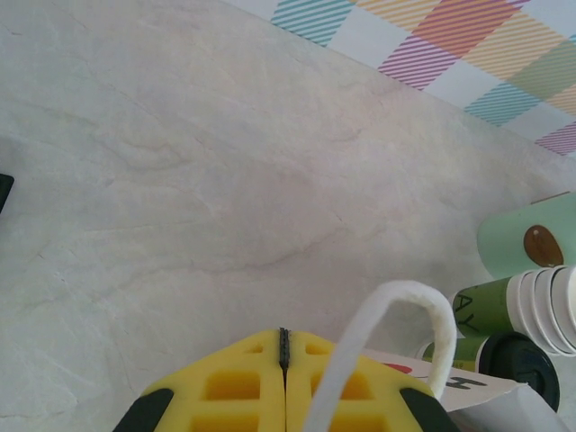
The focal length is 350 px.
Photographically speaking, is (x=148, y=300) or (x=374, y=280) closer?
(x=148, y=300)

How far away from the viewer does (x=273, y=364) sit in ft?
0.235

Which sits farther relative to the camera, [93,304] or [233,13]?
[233,13]

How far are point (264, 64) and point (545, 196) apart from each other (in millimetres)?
541

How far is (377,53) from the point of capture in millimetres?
509

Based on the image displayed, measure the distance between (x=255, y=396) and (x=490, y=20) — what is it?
0.537 meters

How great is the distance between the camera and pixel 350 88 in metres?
0.507

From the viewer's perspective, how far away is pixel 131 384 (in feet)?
1.002

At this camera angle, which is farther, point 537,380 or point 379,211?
point 379,211

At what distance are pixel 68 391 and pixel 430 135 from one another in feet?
1.808

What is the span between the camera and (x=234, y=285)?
1.197ft

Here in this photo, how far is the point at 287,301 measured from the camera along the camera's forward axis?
38.2 cm

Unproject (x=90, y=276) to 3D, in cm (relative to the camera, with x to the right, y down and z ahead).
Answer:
(-17.3, 5.4, 31.6)

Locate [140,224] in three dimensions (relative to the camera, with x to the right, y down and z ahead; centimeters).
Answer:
(-13.9, 0.7, 34.6)

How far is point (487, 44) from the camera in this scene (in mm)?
472

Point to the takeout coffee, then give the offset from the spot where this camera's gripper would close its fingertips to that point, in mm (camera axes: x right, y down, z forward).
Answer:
[516, 359], offset (215, 96, 230)

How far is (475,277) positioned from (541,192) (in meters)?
0.254

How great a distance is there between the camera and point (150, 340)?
32.1cm
